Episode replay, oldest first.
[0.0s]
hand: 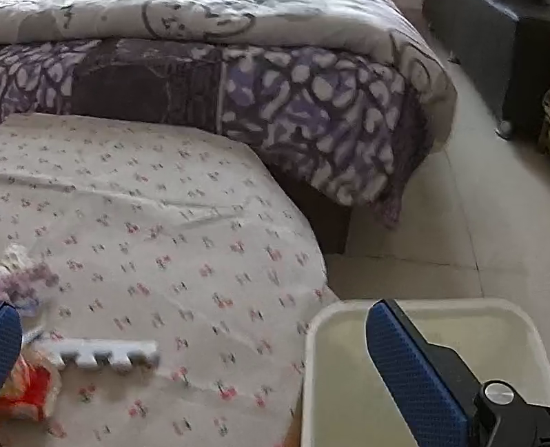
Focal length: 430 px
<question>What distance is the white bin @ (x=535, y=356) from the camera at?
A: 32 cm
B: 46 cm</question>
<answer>A: 32 cm</answer>
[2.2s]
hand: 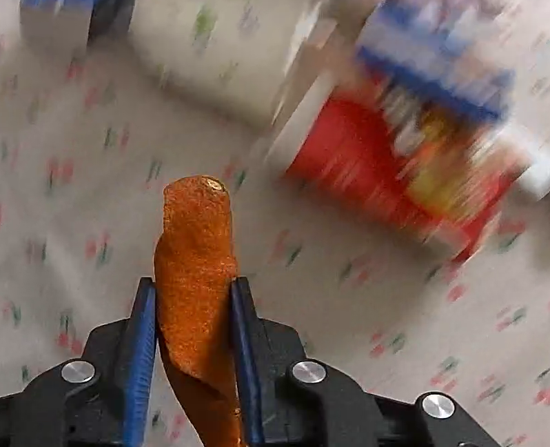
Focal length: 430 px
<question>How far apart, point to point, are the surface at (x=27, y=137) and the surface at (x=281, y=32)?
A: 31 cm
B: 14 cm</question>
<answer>B: 14 cm</answer>
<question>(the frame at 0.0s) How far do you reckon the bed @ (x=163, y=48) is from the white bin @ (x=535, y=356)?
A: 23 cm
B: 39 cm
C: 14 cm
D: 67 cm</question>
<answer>D: 67 cm</answer>
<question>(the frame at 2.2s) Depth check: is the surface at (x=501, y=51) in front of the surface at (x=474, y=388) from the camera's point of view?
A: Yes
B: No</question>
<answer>B: No</answer>
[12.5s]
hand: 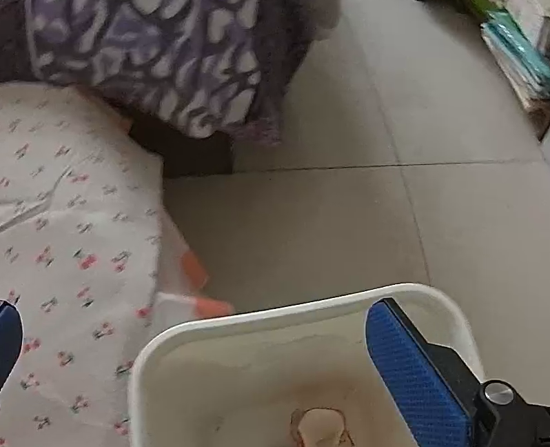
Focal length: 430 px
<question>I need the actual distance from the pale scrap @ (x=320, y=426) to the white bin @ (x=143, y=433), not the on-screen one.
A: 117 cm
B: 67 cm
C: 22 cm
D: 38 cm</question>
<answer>C: 22 cm</answer>
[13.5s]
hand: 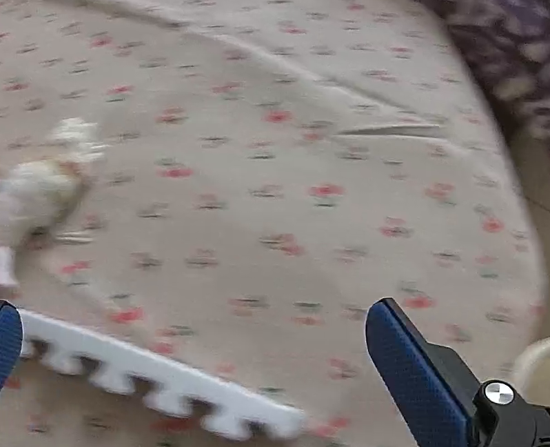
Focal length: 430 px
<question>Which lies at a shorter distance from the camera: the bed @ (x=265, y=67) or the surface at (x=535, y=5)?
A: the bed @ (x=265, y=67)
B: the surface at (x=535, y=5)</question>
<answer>A: the bed @ (x=265, y=67)</answer>
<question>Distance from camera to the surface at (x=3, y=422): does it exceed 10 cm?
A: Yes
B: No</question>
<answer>A: Yes</answer>
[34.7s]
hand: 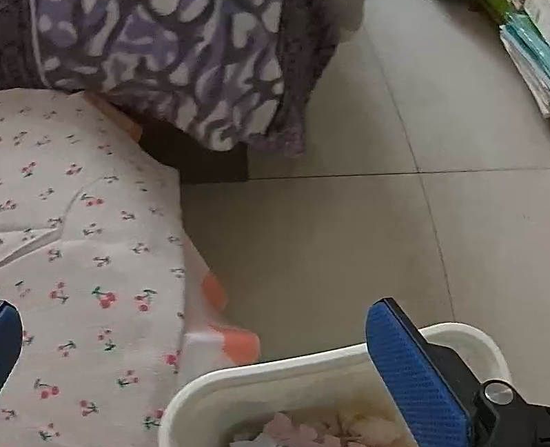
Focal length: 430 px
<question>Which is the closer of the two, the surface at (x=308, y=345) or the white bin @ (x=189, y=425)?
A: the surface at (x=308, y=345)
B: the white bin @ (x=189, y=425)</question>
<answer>B: the white bin @ (x=189, y=425)</answer>
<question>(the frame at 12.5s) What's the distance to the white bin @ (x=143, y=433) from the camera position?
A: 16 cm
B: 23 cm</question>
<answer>B: 23 cm</answer>
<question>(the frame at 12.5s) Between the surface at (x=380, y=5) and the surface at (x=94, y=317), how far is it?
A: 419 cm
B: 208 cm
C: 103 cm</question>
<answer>C: 103 cm</answer>
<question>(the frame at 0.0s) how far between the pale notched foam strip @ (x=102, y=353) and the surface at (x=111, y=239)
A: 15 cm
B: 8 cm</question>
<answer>A: 15 cm</answer>
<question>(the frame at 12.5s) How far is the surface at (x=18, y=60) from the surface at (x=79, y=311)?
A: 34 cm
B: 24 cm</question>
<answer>A: 34 cm</answer>
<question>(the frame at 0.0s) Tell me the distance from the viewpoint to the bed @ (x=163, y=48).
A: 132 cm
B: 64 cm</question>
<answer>B: 64 cm</answer>
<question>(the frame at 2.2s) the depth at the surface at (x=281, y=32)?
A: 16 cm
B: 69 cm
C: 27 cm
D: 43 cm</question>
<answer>A: 16 cm</answer>
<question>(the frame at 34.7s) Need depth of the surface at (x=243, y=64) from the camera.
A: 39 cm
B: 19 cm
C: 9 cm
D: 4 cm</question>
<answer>A: 39 cm</answer>
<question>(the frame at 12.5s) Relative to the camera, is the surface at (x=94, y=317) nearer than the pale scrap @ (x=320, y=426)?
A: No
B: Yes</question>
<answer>B: Yes</answer>
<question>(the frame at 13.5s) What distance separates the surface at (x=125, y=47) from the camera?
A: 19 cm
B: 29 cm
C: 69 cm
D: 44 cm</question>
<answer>B: 29 cm</answer>
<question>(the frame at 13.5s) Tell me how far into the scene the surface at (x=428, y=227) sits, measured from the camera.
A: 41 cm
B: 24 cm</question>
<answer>B: 24 cm</answer>
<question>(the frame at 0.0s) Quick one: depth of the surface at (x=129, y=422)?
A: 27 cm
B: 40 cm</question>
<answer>A: 27 cm</answer>
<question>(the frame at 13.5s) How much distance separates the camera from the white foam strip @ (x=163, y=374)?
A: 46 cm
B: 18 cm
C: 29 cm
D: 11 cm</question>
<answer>B: 18 cm</answer>
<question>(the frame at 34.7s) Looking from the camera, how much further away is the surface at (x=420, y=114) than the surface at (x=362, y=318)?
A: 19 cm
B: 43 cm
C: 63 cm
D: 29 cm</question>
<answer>A: 19 cm</answer>
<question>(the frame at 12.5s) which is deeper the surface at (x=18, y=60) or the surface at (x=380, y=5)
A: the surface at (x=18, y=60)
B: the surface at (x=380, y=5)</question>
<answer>B: the surface at (x=380, y=5)</answer>
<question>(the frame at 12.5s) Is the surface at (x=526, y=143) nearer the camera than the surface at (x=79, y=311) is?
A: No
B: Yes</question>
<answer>A: No</answer>
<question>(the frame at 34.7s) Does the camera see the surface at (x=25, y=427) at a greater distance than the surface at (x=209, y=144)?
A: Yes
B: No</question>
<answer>B: No</answer>
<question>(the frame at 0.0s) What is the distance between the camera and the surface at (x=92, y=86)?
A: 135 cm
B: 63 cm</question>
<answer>B: 63 cm</answer>
